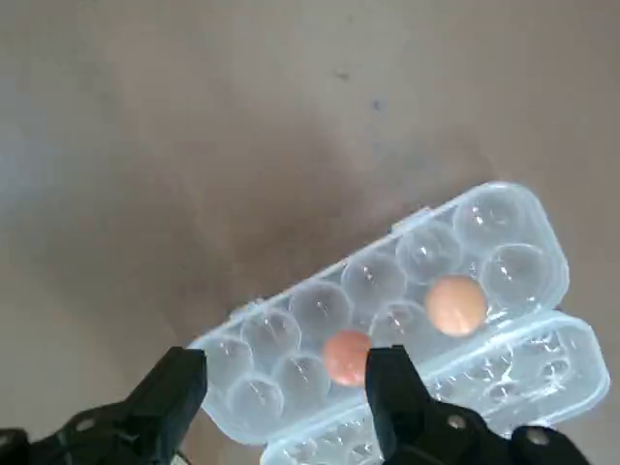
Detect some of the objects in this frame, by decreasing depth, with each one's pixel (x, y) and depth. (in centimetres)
clear plastic egg carton: [268, 376], 32.3 cm
clear plastic egg carton: [550, 369], 32.1 cm
brown egg: [345, 354], 28.8 cm
brown egg: [456, 306], 27.1 cm

